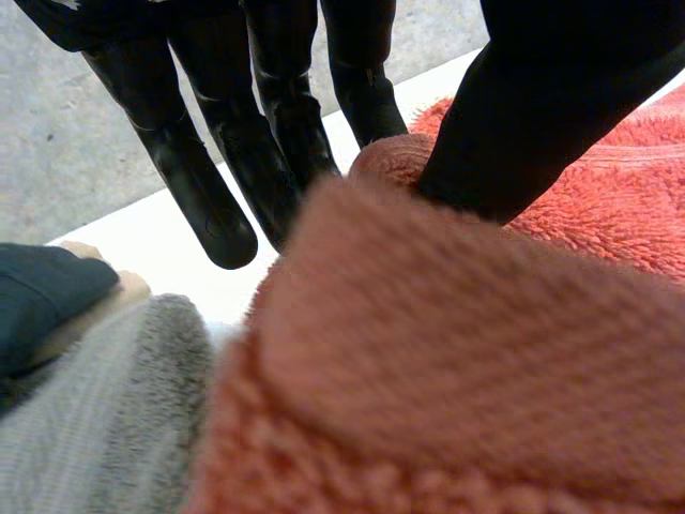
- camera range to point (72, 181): 48 cm
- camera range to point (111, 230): 42 cm
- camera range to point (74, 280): 20 cm
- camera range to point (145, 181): 51 cm
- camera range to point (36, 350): 18 cm
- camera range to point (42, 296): 18 cm
